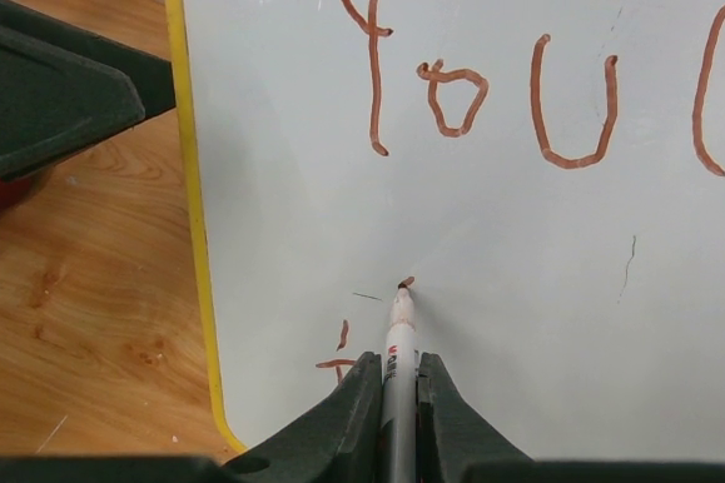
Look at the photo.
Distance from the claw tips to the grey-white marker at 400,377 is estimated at 1.9 cm.
